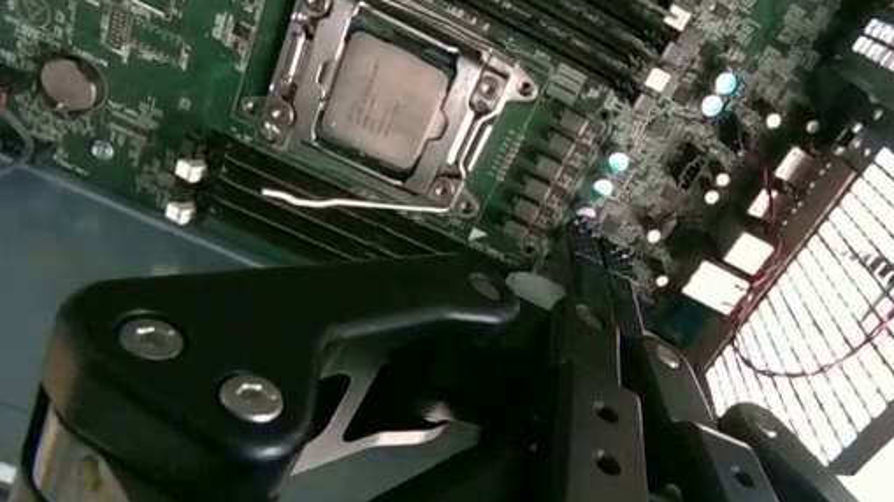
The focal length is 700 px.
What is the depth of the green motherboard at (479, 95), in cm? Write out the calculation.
Physical size ~ 31.4 cm
Edge pixels: (11, 95), (805, 95)
Apparent size = 805 - 11 = 794 px
Distance from the camera = focal length * physical size / apparent size = 700 * 31.4 / 794 = 27.7 cm
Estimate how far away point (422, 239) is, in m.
0.30
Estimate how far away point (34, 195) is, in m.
0.28
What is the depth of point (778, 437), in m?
0.11
